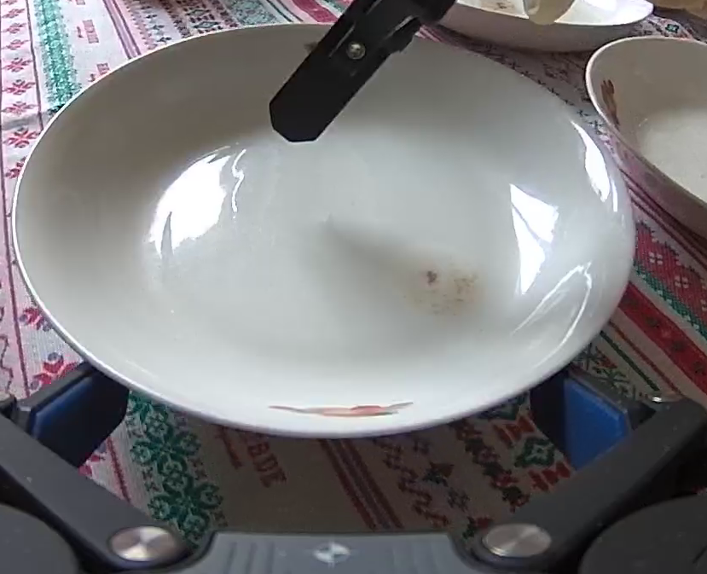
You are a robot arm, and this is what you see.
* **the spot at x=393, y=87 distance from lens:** 219 mm
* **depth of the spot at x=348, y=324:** 170 mm
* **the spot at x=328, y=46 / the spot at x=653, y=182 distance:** 144 mm
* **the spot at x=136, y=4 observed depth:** 373 mm
